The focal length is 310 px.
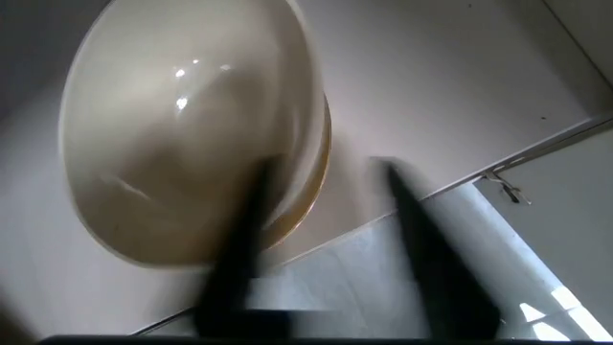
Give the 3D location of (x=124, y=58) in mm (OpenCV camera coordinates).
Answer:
(-88, -55, 152)

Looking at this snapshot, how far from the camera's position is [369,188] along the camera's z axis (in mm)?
195

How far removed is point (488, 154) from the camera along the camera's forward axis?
6.87 inches

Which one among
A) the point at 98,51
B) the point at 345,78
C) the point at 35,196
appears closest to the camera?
the point at 98,51

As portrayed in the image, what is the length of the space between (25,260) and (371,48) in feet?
1.093

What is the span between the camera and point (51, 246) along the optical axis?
10.52 inches

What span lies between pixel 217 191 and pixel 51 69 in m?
0.260

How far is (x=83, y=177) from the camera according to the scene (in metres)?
0.149

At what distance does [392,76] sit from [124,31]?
0.483 feet

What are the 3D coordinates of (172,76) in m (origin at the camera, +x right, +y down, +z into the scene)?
(-0.069, -0.049, 0.162)

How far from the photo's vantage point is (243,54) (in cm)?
15.1

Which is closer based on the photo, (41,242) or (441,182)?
(441,182)

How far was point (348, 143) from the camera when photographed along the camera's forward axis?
201 mm

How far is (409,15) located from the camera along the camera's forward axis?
0.196m

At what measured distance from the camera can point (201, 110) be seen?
16.6cm

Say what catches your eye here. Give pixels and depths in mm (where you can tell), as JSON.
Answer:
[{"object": "cream bowl", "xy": [182, 144], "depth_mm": 170}, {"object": "gold-rimmed dish", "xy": [324, 144]}]

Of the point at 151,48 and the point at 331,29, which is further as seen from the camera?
the point at 331,29
